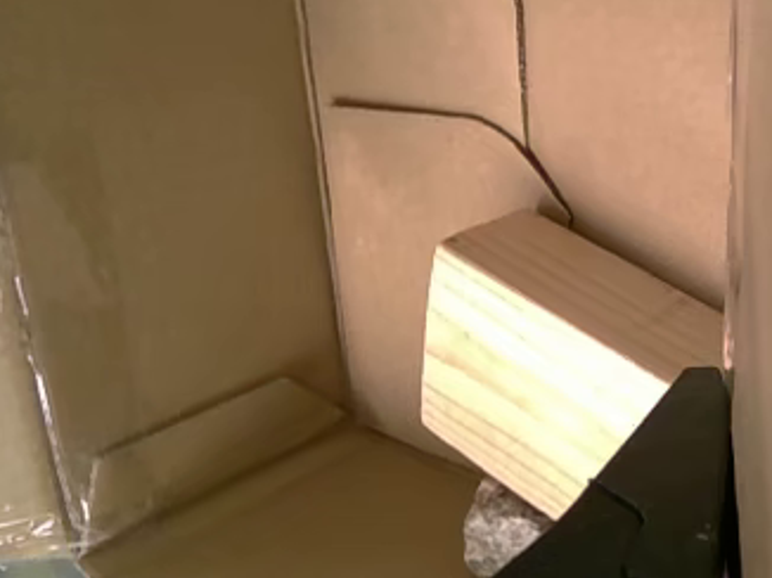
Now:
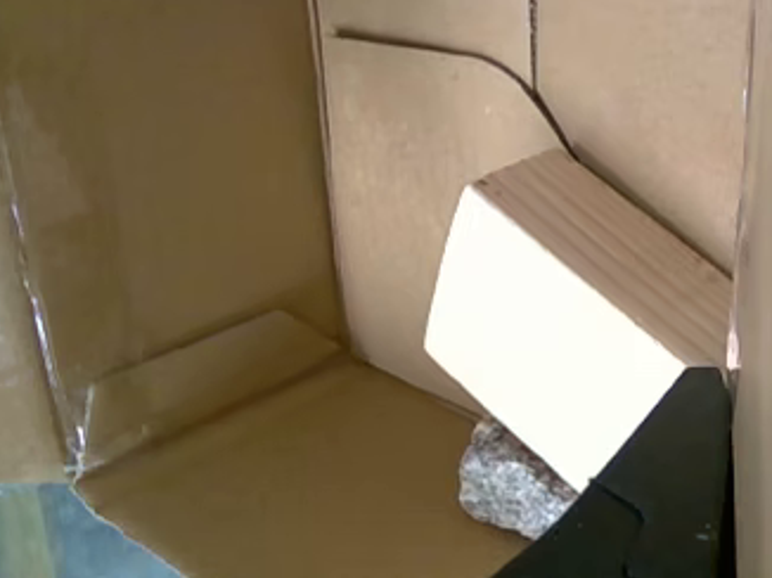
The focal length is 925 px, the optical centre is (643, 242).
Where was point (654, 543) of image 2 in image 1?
on the gripper
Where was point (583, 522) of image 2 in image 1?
on the gripper
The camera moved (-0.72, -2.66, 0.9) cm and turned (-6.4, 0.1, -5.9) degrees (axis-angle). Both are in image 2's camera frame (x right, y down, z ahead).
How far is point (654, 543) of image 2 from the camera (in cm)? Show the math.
In image 1: it moves with the camera, so can't triangulate
Depth by eye ≈ 6.3 cm
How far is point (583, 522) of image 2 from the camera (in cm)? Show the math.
In image 1: it moves with the camera, so can't triangulate
Depth by eye ≈ 6.6 cm
